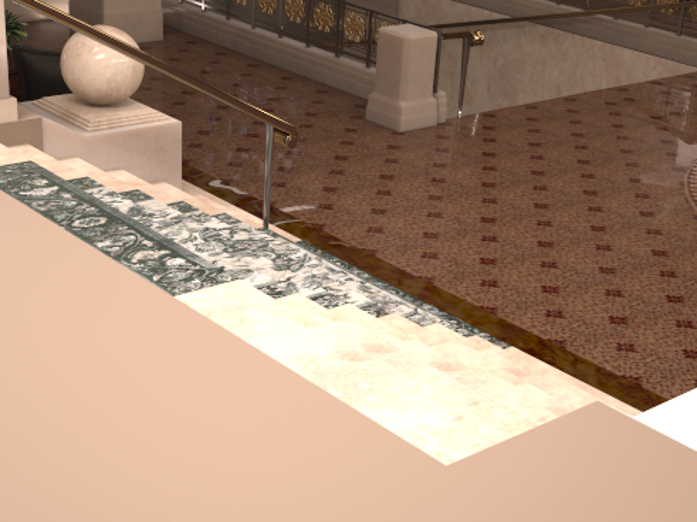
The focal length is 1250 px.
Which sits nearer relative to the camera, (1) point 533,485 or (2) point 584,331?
(1) point 533,485

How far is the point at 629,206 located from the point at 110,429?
20.1ft

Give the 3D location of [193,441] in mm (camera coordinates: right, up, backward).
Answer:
(-498, -584, -4009)

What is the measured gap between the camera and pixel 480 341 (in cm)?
637

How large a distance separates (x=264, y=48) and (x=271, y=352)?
8488 mm

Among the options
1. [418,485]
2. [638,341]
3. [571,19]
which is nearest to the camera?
[418,485]

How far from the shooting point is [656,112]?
470 inches

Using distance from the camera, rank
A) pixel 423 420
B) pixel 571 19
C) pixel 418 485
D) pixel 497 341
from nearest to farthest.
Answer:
pixel 418 485 < pixel 423 420 < pixel 497 341 < pixel 571 19

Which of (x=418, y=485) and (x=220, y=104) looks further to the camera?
(x=220, y=104)

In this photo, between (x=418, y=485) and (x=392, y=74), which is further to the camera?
(x=392, y=74)

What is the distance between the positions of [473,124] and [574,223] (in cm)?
245

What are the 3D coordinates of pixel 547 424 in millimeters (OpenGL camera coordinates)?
(682, -563, -4249)

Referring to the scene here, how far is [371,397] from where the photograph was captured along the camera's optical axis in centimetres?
435

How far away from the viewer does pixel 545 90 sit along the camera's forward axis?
15.5 metres

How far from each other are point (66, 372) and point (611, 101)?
8.80 m

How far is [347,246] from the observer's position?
8280 mm

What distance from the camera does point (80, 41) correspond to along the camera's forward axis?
762 centimetres

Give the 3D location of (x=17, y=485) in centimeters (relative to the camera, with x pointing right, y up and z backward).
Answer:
(-99, -67, -372)

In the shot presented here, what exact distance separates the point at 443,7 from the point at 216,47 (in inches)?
173

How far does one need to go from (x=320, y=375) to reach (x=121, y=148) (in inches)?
139

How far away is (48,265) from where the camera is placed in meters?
5.25

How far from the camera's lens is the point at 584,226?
892 centimetres

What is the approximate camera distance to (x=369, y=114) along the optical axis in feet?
36.2
